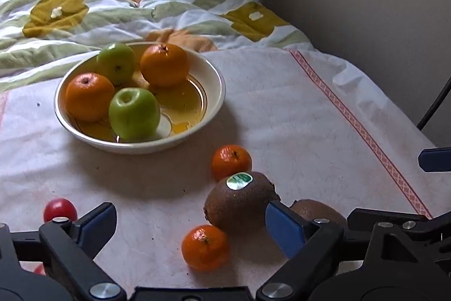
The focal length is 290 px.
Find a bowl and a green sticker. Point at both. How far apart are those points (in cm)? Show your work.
Bowl: pixel (205, 76), depth ≈ 36.5 cm
Green sticker: pixel (235, 182), depth ≈ 23.3 cm
Difference across the image ≈ 11.6 cm
Depth difference = 36.5 − 23.3 = 13.2 cm
Total distance = √(difference across the image² + depth difference²) = √(11.6² + 13.2²) = 17.6 cm
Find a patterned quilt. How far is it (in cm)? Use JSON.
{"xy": [1, 46], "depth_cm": 78.9}
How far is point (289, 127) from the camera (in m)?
0.337
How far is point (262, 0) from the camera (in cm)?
132.2
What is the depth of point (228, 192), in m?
0.229
